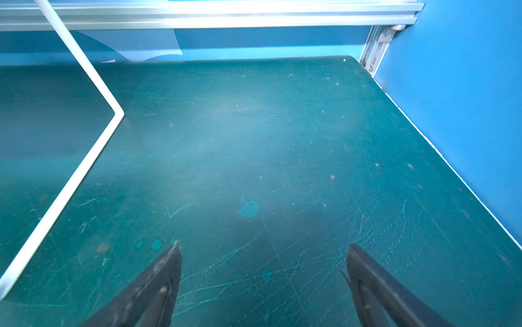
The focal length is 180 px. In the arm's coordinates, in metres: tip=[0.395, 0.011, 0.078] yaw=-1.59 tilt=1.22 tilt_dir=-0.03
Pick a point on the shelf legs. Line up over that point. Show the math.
Shelf legs: at (70, 187)
Where the gripper would land: (258, 289)
Error right in the image ≈ -0.201 m
Error up in the image ≈ 0.081 m
Image right, in the arm's axes = (cos(yaw), sin(yaw)) = (cos(-1.59), sin(-1.59)) = (-0.019, -1.000)
Image up, in the arm's axes = (-sin(yaw), cos(yaw)) = (1.000, -0.019)
Move = error right × image right + error up × image up = -0.201 × (-0.019, -1.000) + 0.081 × (1.000, -0.019) = (0.085, 0.199) m
Target = tip + move = (0.395, 0.011) + (0.085, 0.199) = (0.480, 0.210) m
Distance to move = √(0.085² + 0.199²) = 0.216 m
Lined up already (within 0.02 m)? 0.216 ≥ 0.02, so no
